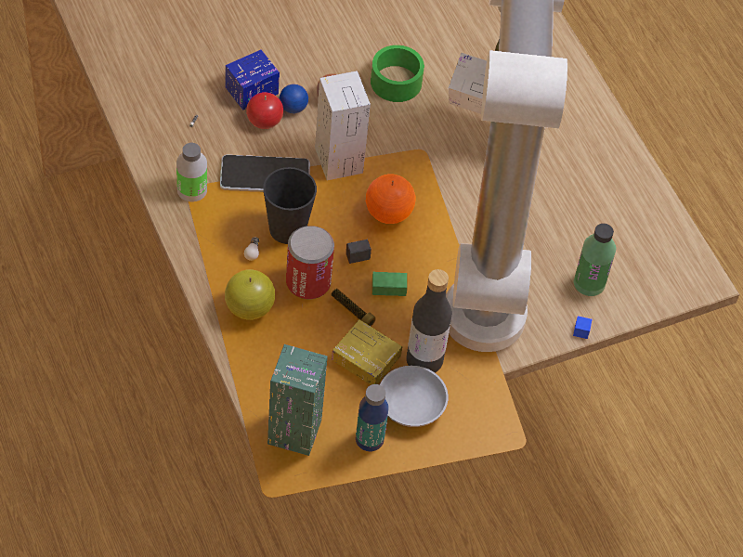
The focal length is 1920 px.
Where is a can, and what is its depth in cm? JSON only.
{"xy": [309, 262], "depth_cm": 303.6}
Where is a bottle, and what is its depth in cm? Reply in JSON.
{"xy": [371, 419], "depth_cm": 289.1}
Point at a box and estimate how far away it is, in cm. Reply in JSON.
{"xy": [296, 399], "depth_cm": 283.4}
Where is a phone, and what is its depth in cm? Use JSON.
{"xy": [254, 170], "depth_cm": 325.7}
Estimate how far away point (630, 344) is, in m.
4.023
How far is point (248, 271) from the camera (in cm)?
306.5
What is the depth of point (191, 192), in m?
3.200
